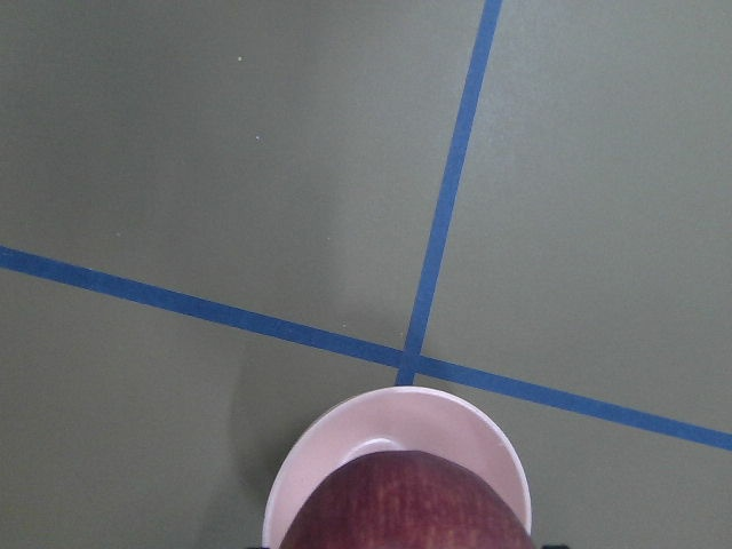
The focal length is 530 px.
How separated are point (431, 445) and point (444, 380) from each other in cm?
4.1

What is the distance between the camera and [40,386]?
261mm

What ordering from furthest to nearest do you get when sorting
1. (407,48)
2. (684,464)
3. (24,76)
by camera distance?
(684,464) > (407,48) > (24,76)

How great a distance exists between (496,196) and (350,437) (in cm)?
16.0

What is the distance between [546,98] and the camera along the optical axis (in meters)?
0.321

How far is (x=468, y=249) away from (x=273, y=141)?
12.5 centimetres

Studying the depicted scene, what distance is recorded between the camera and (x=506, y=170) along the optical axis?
1.030ft

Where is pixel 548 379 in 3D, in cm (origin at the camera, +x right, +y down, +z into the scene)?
(10.8, 6.1, 31.4)

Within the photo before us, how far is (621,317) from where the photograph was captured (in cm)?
32.4

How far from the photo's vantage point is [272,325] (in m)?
0.284

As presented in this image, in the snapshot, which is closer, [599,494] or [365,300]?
[365,300]

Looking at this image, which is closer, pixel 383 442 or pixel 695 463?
pixel 383 442

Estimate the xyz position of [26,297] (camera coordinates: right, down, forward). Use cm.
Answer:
(-16.8, 1.0, 26.2)

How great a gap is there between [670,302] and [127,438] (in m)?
0.324

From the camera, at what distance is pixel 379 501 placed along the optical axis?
162 millimetres

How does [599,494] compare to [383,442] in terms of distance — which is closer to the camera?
[383,442]

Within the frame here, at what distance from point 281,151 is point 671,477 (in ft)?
1.002

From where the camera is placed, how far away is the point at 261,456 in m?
0.278

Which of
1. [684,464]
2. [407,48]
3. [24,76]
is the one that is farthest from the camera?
[684,464]

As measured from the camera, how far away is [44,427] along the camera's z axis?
0.261 metres

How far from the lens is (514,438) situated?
1.009 ft

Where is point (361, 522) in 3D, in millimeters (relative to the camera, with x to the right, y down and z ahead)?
(-1, 72, 156)

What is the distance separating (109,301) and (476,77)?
239 mm
